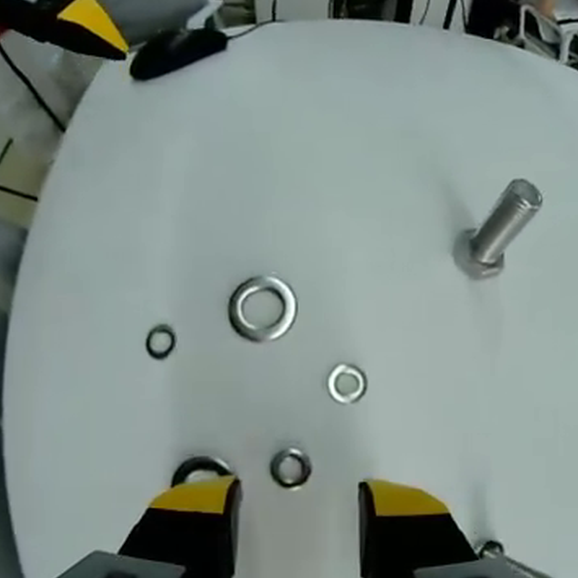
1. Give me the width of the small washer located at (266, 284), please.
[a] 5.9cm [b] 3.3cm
b
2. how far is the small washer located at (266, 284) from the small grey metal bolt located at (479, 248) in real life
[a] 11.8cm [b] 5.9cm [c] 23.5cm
a
